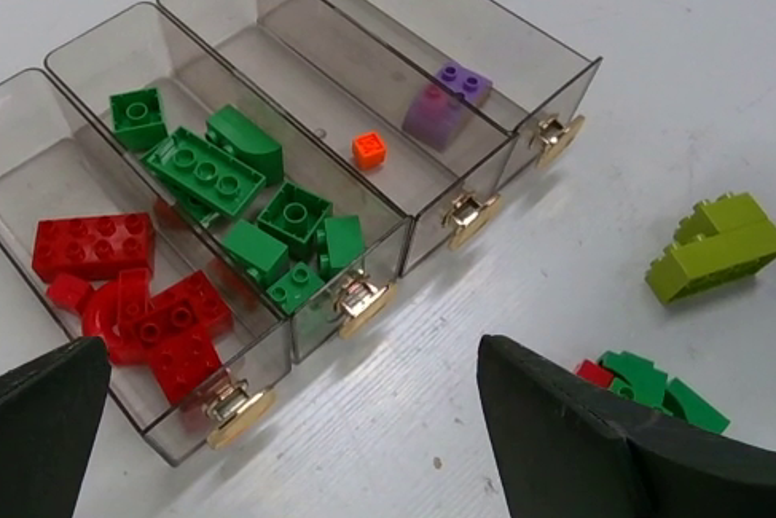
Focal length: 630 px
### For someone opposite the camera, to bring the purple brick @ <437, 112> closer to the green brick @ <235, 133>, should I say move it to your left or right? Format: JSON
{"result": "right"}

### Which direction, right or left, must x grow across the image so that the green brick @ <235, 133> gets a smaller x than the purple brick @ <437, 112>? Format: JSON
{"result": "right"}

